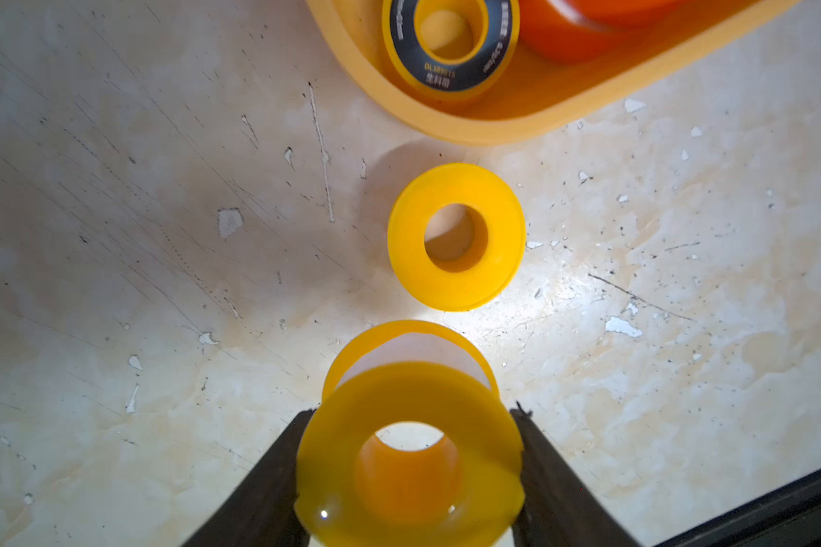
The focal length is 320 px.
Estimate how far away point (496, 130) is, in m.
0.08
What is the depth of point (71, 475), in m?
0.16
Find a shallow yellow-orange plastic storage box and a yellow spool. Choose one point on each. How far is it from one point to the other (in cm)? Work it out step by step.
Shallow yellow-orange plastic storage box: at (692, 35), depth ≈ 8.7 cm
Yellow spool: at (379, 494), depth ≈ 7.7 cm
Difference in the image plane ≈ 13.8 cm
Depth difference = 8.7 - 7.7 = 1.0 cm
Distance = sqrt(difference in the image plane^2 + depth difference^2) = sqrt(13.8^2 + 1.0^2) = 13.8 cm
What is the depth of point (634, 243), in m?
0.16
